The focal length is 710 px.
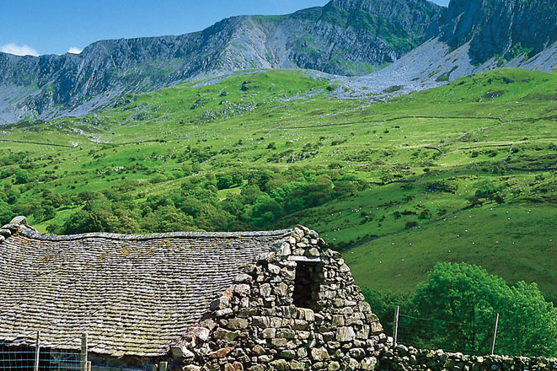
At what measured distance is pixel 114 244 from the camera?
2735cm

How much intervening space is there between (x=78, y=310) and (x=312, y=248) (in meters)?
8.03

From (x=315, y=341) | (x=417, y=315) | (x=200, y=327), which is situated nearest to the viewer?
(x=200, y=327)

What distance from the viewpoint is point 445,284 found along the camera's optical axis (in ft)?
175

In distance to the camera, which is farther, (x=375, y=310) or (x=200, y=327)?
(x=375, y=310)

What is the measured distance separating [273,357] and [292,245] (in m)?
3.75

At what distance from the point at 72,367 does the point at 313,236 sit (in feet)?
29.7

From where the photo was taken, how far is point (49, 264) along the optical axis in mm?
26655

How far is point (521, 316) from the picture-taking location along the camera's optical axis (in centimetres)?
5076

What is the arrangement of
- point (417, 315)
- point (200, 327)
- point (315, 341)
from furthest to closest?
point (417, 315) → point (315, 341) → point (200, 327)

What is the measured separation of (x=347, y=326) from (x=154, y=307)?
23.9ft

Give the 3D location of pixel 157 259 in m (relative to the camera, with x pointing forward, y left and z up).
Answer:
(25.16, 4.33, -2.64)

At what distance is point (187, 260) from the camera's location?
2446 cm

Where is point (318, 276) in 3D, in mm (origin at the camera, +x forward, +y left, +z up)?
(24777, -1383, -3184)

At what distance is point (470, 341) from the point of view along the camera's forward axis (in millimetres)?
49855

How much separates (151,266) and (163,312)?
349 centimetres

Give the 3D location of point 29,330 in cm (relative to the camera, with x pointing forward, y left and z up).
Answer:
(2181, 776, -455)

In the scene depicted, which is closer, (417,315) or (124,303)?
(124,303)

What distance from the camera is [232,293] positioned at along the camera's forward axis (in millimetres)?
21138

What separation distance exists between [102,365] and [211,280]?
434 cm

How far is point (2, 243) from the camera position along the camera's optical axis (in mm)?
28420

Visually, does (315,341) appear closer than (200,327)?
No

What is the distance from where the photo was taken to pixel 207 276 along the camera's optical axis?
75.1 ft
